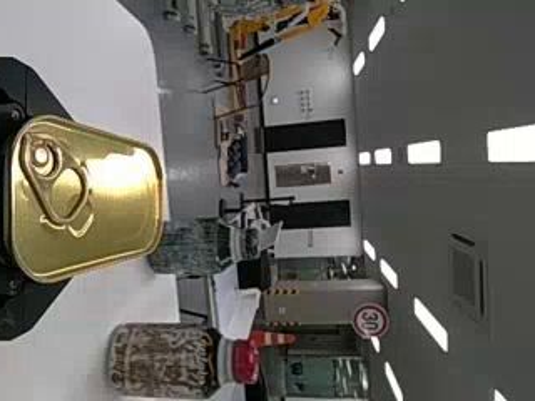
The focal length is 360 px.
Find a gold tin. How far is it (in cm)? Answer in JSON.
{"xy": [106, 162], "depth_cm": 15.1}
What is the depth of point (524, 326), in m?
2.93
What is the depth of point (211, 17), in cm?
433.4
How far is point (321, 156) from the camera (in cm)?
796.5
